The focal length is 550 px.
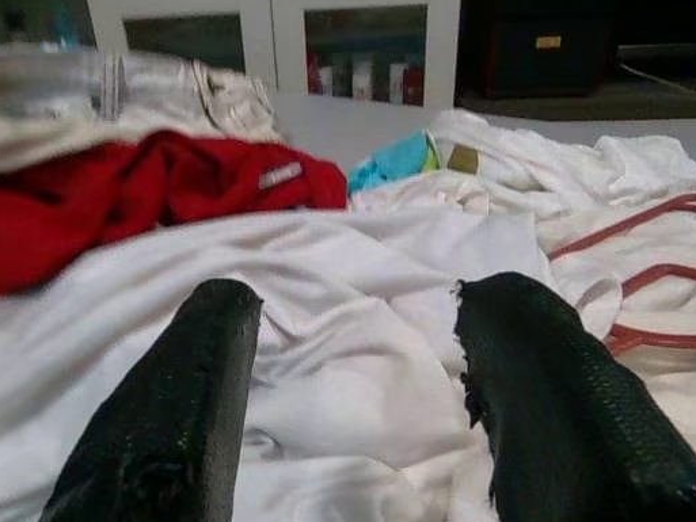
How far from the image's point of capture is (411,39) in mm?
1184

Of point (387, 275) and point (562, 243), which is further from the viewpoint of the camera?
point (562, 243)

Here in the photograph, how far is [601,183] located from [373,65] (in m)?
0.932

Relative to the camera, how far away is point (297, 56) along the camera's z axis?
1176mm

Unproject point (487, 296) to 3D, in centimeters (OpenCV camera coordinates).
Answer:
(2.4, 0.6, 9.6)

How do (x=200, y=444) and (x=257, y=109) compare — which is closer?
(x=200, y=444)

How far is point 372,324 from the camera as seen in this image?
0.707ft

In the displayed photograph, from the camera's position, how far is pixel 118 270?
9.24 inches

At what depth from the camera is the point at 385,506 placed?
0.176 m

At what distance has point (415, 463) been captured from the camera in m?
0.186

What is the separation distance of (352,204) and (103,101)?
0.735 feet

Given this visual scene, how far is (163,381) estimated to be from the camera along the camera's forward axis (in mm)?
67

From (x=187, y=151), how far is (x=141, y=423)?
1.084 feet

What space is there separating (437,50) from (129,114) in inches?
34.35

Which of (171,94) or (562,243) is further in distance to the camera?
(171,94)

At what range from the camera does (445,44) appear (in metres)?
1.155

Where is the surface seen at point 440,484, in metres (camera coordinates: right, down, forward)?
(0.029, 0.072, 0.179)
